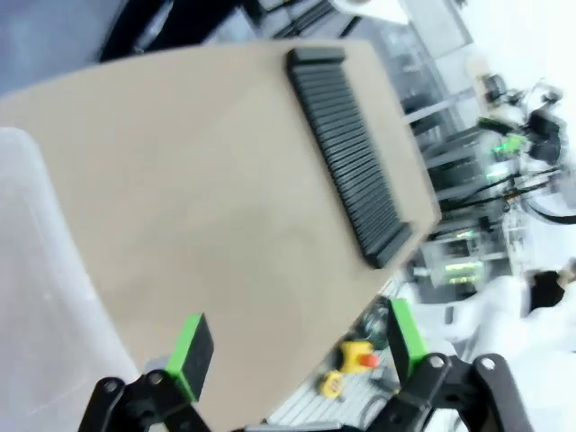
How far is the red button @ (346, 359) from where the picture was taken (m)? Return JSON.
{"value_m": 0.741}

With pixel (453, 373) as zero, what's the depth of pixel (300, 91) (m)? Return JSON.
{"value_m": 0.526}

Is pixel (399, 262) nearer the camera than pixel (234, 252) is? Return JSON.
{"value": false}

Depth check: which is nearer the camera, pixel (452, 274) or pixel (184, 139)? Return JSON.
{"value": "pixel (184, 139)"}

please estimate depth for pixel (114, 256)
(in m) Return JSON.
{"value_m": 0.365}

